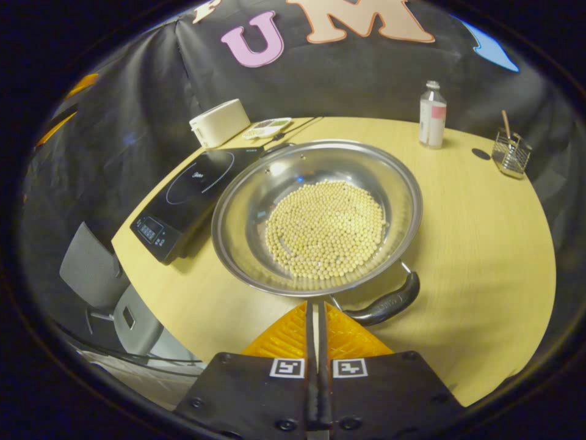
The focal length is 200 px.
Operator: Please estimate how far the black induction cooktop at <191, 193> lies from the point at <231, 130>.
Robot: 437mm
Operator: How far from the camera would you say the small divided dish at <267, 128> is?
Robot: 595mm
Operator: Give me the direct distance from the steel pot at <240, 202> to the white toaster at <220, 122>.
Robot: 516mm
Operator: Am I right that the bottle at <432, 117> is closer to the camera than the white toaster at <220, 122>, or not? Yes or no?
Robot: yes
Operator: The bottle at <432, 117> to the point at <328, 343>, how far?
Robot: 474mm
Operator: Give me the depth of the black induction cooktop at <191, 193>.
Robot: 365mm
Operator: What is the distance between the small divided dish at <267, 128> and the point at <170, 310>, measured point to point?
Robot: 635mm
